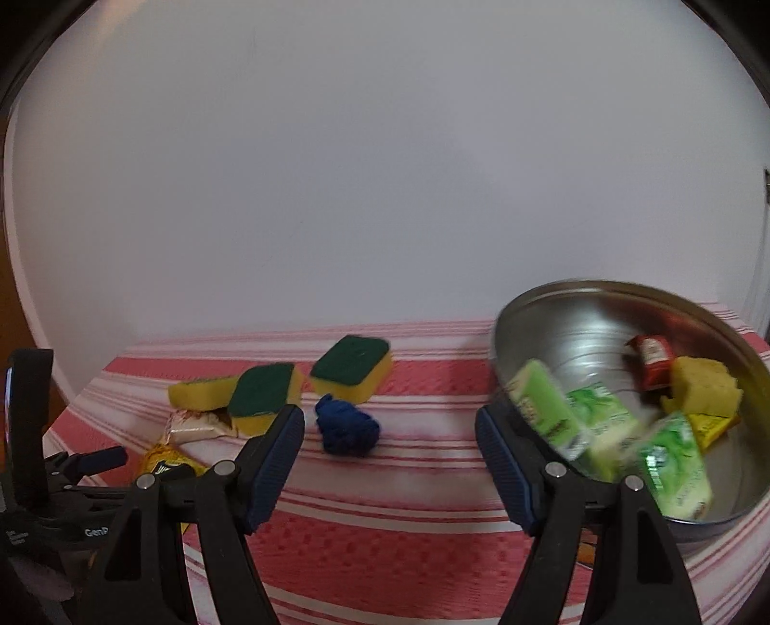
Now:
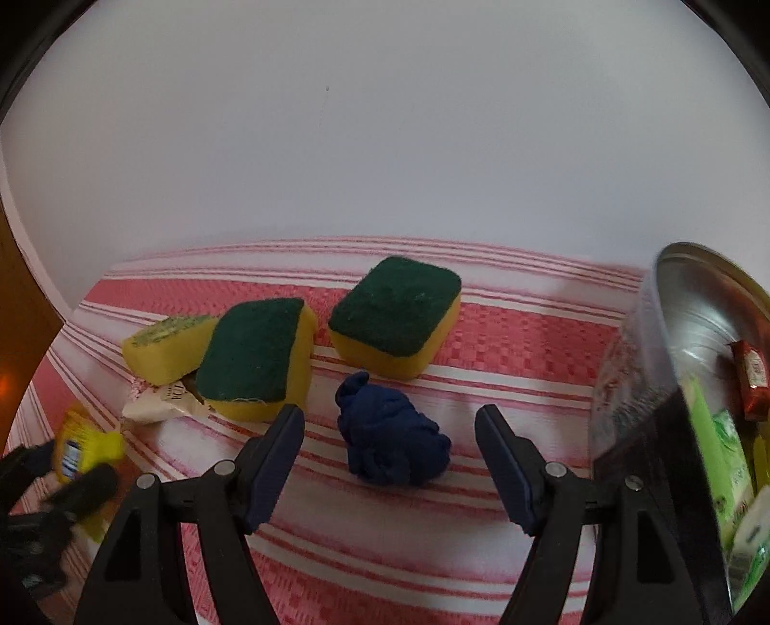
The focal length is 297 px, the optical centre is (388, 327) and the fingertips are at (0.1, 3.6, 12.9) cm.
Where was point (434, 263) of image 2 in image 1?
[377, 337]
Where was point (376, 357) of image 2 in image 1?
[338, 389]
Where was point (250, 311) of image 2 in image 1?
[259, 370]
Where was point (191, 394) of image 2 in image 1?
[222, 422]
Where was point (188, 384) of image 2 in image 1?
[221, 414]
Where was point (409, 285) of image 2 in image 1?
[357, 349]
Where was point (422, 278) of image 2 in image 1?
[364, 345]
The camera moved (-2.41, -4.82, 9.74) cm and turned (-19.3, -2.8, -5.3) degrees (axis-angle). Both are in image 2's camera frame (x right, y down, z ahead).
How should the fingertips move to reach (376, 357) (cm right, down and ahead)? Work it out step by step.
Match in image 1: (338, 389)
Lens distortion: small
Corrected for the turn = (338, 389) rotated by (19.3, 2.8, 5.3) degrees = (353, 284)
Shift in y = 284 - 357 = -73 px
Pixels from centre = 284 - 327 = -43 px
Depth = (focal length * move down - pixels from centre * move ahead) / shift = (297 * (-4.82) - (-43) * 9.74) / (-73) = (-1431.54 - (-418.82)) / (-73) = -1012.72 / (-73) = 13.9 cm
Right of the camera = (x - centre x) * depth / focal length = (376 - 388) * 13.9 / 297 = -0.6 cm
Down from the camera = (y - centre y) * depth / focal length = (357 - 327) * 13.9 / 297 = 1.4 cm
From the fingertips = (right, down, depth) - fingertips = (-0.6, 1.4, 13.9) - (0.1, 3.6, 12.9) = (-0.7, -2.2, 1.0) cm
Would closing now pinch that exact spot? no
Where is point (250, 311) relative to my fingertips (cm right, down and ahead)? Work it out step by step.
Match in image 1: (259, 370)
Lens distortion: too large to triangulate
Estimated depth ~ 16.1 cm
Right of the camera ~ -8.1 cm
Down from the camera ~ -0.9 cm
From the fingertips = (right, down, depth) - fingertips = (-8.1, -0.9, 16.1) - (0.1, 3.6, 12.9) = (-8.2, -4.5, 3.2) cm
Would closing now pinch that exact spot? no
